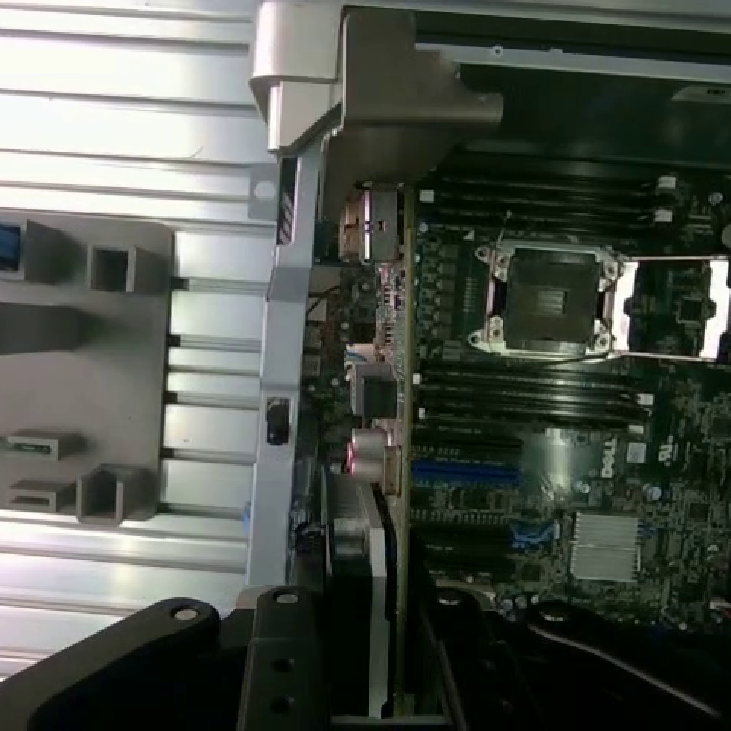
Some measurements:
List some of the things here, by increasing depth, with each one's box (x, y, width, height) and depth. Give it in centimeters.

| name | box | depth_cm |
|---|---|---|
| silver heatsink | [570, 512, 70, 71] | 39.4 |
| blue connector part | [509, 522, 50, 28] | 39.6 |
| blue connector part | [411, 460, 110, 26] | 39.8 |

